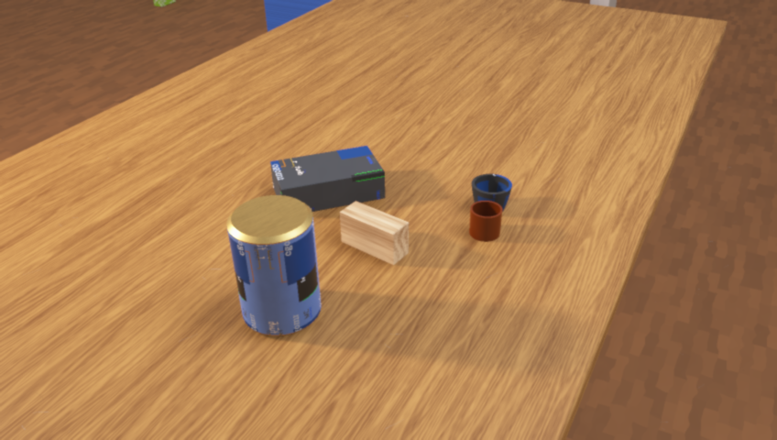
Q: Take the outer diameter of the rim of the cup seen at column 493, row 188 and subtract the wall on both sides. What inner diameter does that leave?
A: about 39 mm
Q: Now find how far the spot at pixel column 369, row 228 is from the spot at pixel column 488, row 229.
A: about 130 mm
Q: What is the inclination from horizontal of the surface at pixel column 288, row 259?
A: about 90°
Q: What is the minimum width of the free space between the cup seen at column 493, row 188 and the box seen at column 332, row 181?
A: about 101 mm
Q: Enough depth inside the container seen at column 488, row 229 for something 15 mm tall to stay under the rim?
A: yes
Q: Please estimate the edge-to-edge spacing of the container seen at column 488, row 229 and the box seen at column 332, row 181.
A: about 116 mm
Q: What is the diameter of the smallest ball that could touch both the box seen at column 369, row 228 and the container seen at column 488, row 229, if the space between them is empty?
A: about 75 mm
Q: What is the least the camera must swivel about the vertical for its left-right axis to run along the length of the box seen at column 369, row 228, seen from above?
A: about 37°
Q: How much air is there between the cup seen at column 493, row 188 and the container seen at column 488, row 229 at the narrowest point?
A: about 13 mm
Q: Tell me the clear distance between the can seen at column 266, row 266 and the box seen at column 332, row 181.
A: about 128 mm
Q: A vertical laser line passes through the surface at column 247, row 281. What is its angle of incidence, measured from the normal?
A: about 90°
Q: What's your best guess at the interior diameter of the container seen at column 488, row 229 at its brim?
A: about 30 mm
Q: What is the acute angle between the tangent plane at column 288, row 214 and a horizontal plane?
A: about 0°
